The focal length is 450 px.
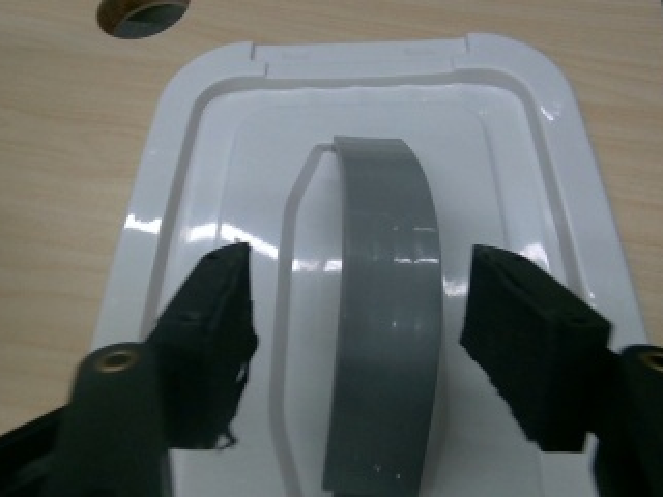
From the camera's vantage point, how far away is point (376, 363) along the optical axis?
10.6cm

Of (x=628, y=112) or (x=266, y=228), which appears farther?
(x=628, y=112)

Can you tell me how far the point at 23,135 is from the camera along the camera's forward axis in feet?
0.650

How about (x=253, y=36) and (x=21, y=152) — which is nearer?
(x=21, y=152)

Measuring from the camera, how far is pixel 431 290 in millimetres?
109

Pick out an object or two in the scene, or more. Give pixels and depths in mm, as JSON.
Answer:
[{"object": "grey arched handle", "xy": [390, 270], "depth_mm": 109}]

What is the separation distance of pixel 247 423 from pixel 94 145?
138 mm

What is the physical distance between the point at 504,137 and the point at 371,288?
0.350 feet

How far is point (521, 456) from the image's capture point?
13.3 centimetres

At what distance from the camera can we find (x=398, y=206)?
116mm

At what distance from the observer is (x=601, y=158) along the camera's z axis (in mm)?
176

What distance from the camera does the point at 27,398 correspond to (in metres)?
0.148

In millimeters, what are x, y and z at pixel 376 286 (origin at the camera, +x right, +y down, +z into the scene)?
(10, 9, 107)

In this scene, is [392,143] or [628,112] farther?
[628,112]

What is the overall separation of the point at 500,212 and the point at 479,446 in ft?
0.263

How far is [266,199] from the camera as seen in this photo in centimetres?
16.9

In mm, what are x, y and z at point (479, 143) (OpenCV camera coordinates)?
(58, -41, 178)

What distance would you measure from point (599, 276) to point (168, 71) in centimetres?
19.8
